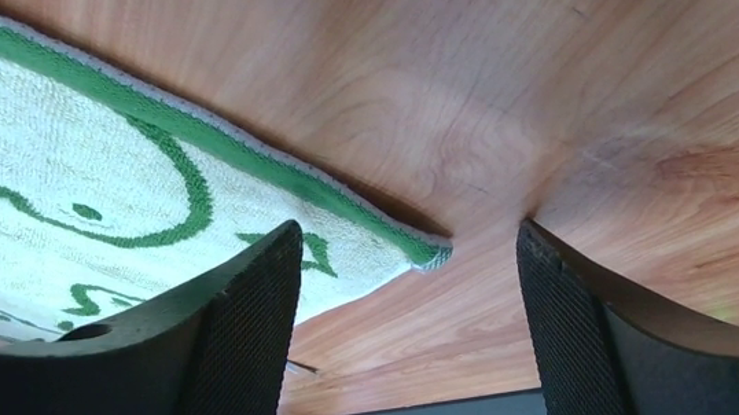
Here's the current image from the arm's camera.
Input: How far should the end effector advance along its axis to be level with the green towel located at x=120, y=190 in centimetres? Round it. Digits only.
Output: 2
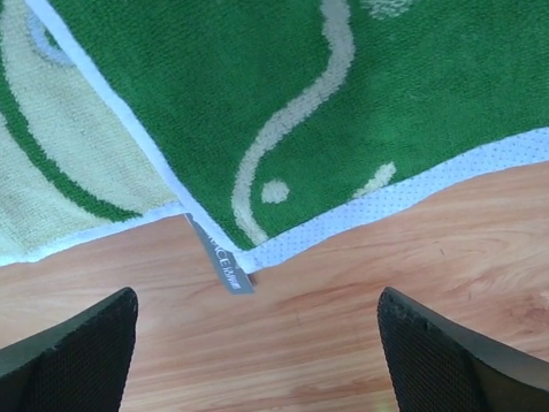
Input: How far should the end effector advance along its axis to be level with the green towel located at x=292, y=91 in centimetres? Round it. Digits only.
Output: 5
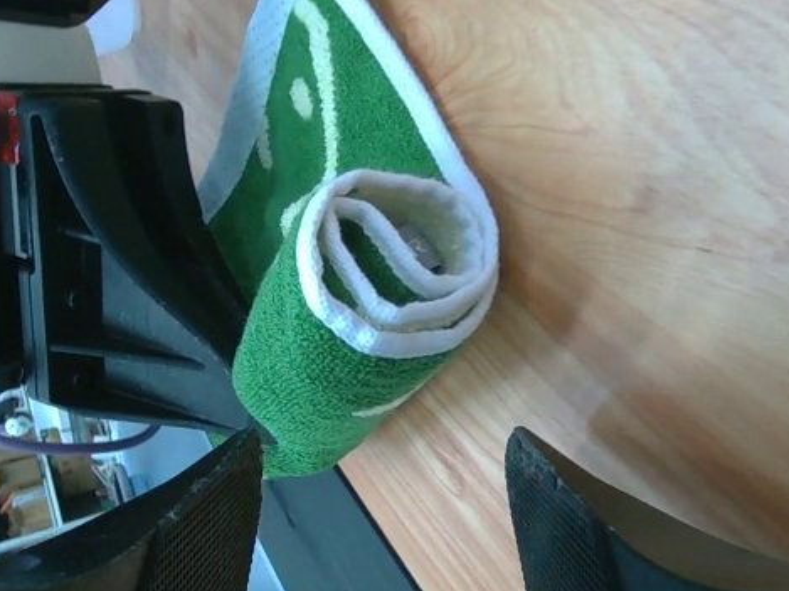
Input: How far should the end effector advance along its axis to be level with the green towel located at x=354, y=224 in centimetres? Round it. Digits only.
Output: 3
